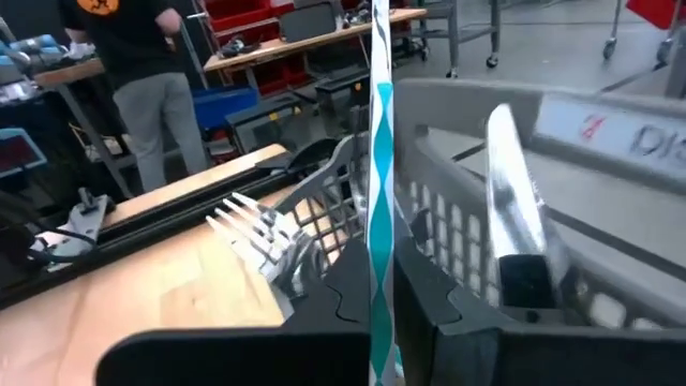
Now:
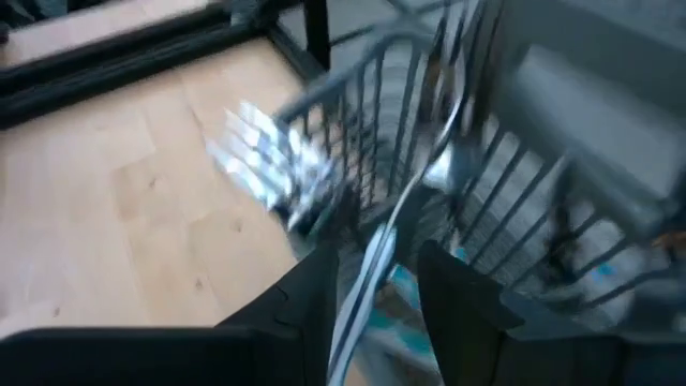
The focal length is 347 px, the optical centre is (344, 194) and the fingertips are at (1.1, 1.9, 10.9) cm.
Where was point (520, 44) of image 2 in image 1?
[416, 125]
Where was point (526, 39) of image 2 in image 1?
[419, 121]
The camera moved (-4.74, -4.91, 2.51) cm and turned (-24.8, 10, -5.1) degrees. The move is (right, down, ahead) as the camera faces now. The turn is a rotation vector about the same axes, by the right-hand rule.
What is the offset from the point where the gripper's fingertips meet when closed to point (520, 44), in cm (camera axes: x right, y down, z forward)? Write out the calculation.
In image 1: (416, 125)
Lens distortion: small
Corrected for the turn = (416, 125) rotated by (24.8, -10, 5.1) degrees = (376, -48)
Parallax in x = 376 - 520 = -144 px
Pixels from centre = 376 - 344 = 32 px
Depth = (focal length * move right - pixels from centre * move ahead) / parallax = (347 * (-4.74) - 32 * 2.51) / (-144) = (-1644.78 - 80.32) / (-144) = -1725.1 / (-144) = 12.0 cm
Right of the camera = (x - centre x) * depth / focal length = (520 - 344) * 12.0 / 347 = 6.1 cm
Down from the camera = (y - centre y) * depth / focal length = (44 - 194) * 12.0 / 347 = -5.2 cm
From the fingertips = (right, down, depth) - fingertips = (6.1, -5.2, 12.0) - (1.1, 1.9, 10.9) = (5.0, -7.1, 1.1) cm
Between the fingers? no
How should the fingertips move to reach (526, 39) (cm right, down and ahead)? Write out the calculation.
In image 1: (419, 121)
Lens distortion: small
Corrected for the turn = (419, 121) rotated by (24.8, -10, 5.1) degrees = (380, -53)
Parallax in x = 380 - 526 = -146 px
Pixels from centre = 380 - 344 = 36 px
Depth = (focal length * move right - pixels from centre * move ahead) / parallax = (347 * (-4.74) - 36 * 2.51) / (-146) = (-1644.78 - 90.36) / (-146) = -1735.14 / (-146) = 11.9 cm
Right of the camera ≈ 6.4 cm
Down from the camera ≈ -5.4 cm
From the fingertips = (right, down, depth) - fingertips = (6.4, -5.4, 11.9) - (1.1, 1.9, 10.9) = (5.3, -7.3, 1.0) cm
Between the fingers? no
